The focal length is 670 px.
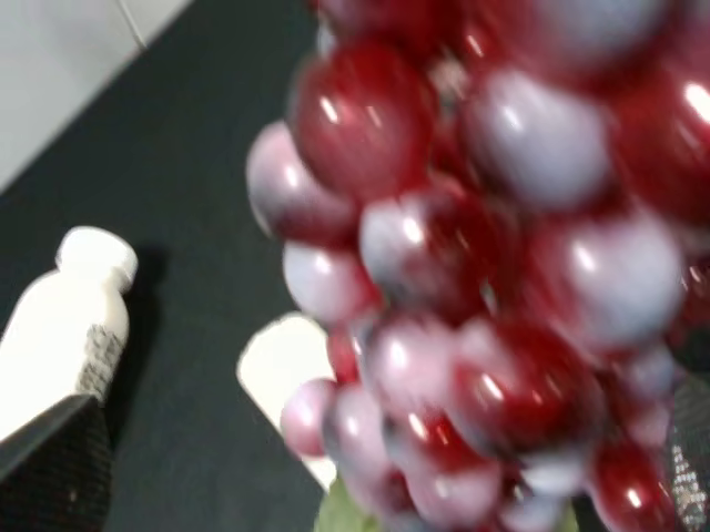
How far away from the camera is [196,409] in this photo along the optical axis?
35.3 cm

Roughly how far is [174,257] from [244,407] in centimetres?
11.0

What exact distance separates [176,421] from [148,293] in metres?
0.09

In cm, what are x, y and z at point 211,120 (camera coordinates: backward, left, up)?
(-46.4, 10.3, 10.3)

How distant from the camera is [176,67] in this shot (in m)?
0.49

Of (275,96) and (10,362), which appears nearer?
(10,362)

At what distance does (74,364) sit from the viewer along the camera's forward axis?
32.5 cm

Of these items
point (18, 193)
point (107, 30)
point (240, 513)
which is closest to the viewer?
point (240, 513)

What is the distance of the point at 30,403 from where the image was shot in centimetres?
31.4

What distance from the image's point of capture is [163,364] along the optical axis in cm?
36.9

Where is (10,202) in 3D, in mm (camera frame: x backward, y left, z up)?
(-448, 231, 45)

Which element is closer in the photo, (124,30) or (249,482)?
(249,482)

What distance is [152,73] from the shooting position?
493 millimetres

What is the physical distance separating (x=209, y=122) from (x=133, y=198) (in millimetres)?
75

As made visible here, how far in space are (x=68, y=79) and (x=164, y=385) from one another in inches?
10.57

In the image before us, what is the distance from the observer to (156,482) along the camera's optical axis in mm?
335

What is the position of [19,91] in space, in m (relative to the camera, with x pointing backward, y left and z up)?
(-0.485, 0.244, 0.128)

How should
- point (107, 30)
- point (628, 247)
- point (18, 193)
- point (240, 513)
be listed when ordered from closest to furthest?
point (628, 247), point (240, 513), point (18, 193), point (107, 30)

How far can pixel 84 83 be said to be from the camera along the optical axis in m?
0.51

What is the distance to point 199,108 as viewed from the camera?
0.47m

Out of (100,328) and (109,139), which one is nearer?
(100,328)

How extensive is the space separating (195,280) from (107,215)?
87mm

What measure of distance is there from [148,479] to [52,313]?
0.312ft
